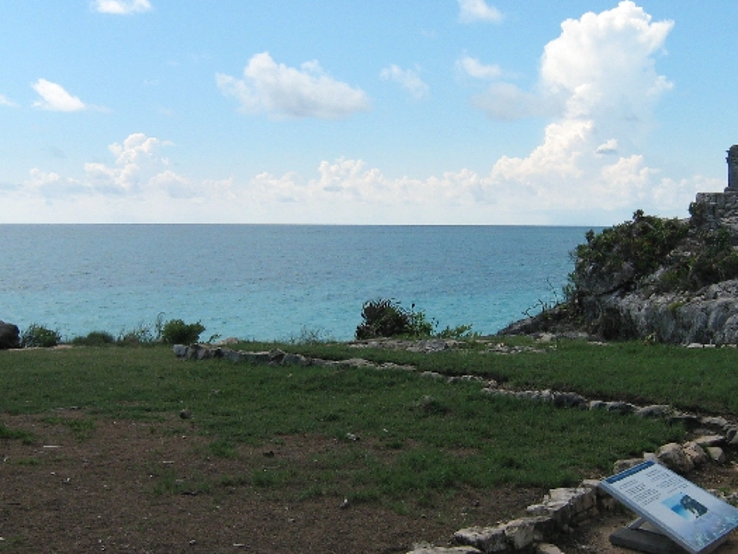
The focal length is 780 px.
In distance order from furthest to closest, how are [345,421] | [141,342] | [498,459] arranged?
[141,342], [345,421], [498,459]

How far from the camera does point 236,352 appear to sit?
18.6m

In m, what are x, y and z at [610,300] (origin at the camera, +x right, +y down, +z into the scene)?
(9.63, 0.93, 30.62)

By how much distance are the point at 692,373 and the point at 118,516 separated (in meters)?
10.9

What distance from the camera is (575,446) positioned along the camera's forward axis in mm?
11064

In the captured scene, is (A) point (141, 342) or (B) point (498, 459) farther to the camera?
(A) point (141, 342)

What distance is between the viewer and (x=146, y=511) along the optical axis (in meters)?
8.65

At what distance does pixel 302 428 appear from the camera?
12208 mm

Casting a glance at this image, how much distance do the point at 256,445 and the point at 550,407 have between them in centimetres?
504

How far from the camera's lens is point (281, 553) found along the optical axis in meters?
7.64

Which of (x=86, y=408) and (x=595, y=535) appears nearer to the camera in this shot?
(x=595, y=535)

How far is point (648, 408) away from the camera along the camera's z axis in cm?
1250

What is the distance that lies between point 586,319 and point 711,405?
20147 mm

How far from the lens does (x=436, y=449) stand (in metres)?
11.0

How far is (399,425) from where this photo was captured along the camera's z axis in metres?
12.2

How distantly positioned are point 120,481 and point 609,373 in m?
9.26

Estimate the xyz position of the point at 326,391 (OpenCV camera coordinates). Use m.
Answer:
(-0.79, 2.17, 14.90)

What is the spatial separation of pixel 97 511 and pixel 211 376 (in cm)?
792

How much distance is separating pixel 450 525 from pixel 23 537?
4275 mm

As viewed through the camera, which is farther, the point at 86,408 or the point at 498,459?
the point at 86,408

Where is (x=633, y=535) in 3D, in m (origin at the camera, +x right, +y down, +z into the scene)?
(2.89, 2.82, 8.42)

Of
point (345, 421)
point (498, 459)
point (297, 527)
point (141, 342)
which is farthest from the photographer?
point (141, 342)

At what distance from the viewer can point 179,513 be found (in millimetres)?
8579
